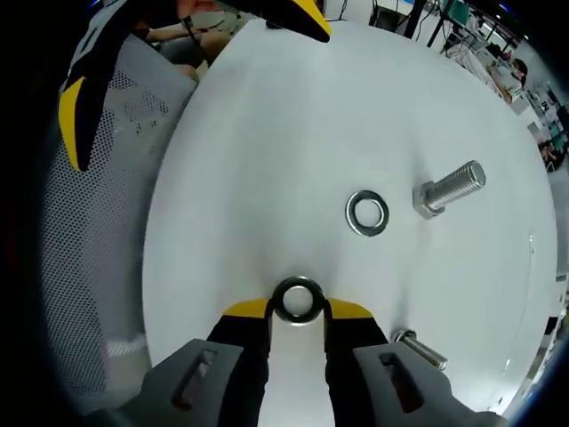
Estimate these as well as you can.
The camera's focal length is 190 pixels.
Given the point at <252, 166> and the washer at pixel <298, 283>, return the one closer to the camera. the washer at pixel <298, 283>
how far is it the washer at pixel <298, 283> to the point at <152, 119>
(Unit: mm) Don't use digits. two hundred seventeen millimetres
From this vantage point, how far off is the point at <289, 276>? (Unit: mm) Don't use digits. one hundred twenty-six millimetres
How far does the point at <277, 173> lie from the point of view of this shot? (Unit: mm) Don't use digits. one hundred forty-two millimetres
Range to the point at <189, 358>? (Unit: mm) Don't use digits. forty-eight millimetres
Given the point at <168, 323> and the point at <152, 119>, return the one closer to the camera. the point at <168, 323>
